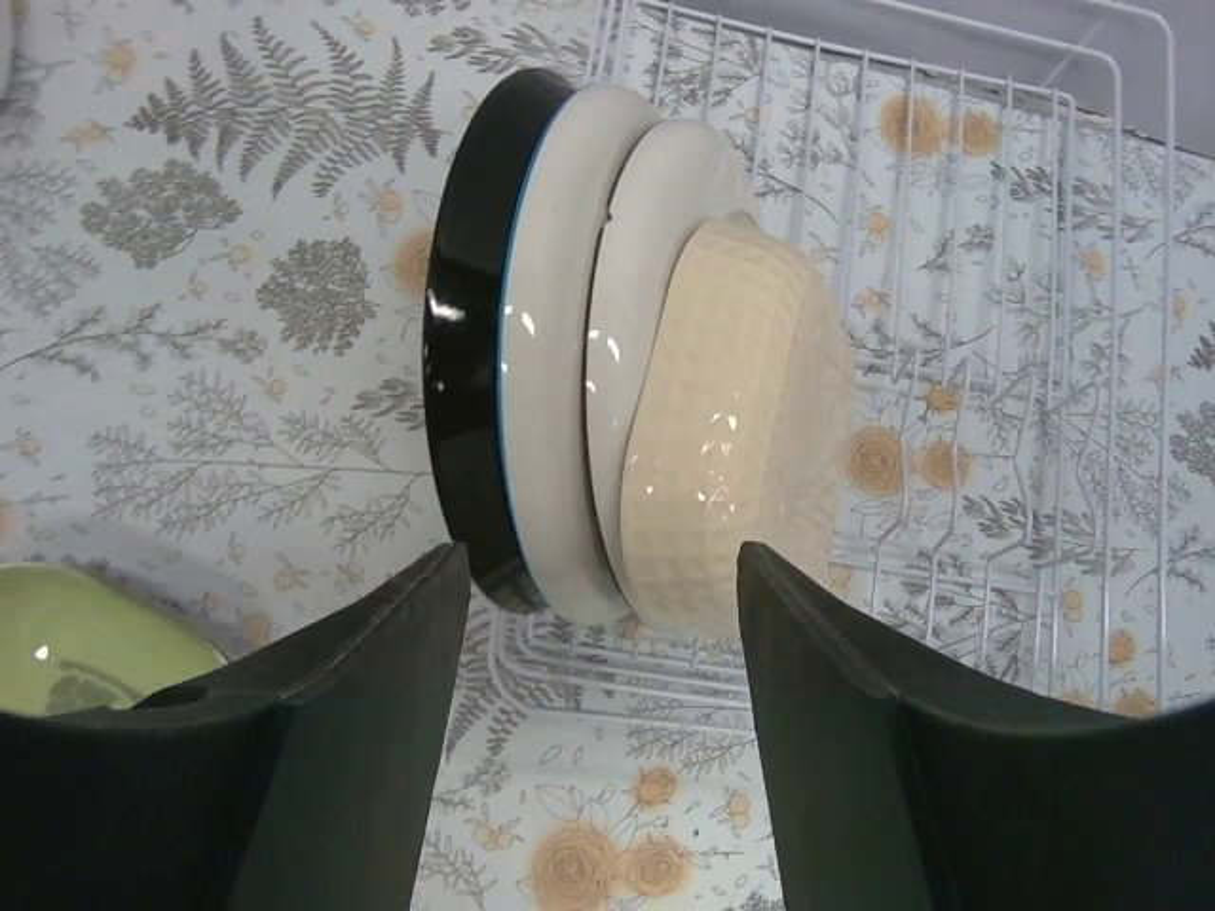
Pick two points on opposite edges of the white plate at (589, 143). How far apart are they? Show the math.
Physical size: about 16.7 cm
Edge pixels: (554, 608), (588, 87)
Size in the image = sqrt((588 - 554)^2 + (608 - 87)^2) = 522 px
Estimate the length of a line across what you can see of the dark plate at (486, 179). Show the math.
Physical size: about 15.5 cm
Edge pixels: (475, 580), (505, 78)
Size in the image = sqrt((505 - 475)^2 + (580 - 78)^2) = 503 px
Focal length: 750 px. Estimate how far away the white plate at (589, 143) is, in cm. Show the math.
Distance = focal length * physical size / size in the image = 750 * 16.7 / 522 = 24.0 cm
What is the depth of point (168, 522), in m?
0.36
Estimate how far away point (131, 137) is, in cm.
37.9
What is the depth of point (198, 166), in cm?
38.2
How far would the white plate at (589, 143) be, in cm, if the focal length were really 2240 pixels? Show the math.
Distance = focal length * physical size / size in the image = 2240 * 16.7 / 522 = 71.7 cm
